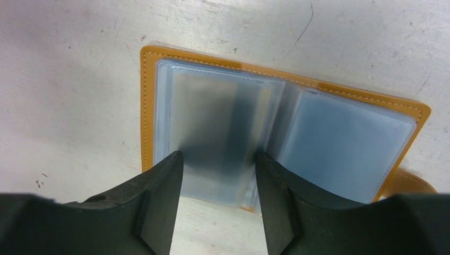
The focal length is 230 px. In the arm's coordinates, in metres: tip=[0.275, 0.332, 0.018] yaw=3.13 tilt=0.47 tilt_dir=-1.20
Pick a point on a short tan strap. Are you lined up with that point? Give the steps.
Short tan strap: at (405, 183)
Where the gripper would land: (218, 155)
Gap right in the image ≈ 0.114 m
Gap up in the image ≈ -0.009 m
Image right, in the arm's axes = (cos(yaw), sin(yaw)) = (cos(3.13), sin(3.13)) = (-1.000, 0.012)
Image up, in the arm's axes = (-sin(yaw), cos(yaw)) = (-0.012, -1.000)
Move = gap right × image right + gap up × image up = 0.114 × (-1.000, 0.012) + (-0.009) × (-0.012, -1.000) = (-0.114, 0.010) m
New position = tip + move = (0.275, 0.332) + (-0.114, 0.010) = (0.161, 0.342) m
Length of the move = √((-0.114)² + 0.010²) = 0.114 m
Lined up (within 0.02 m)? 0.114 ≥ 0.02, so no
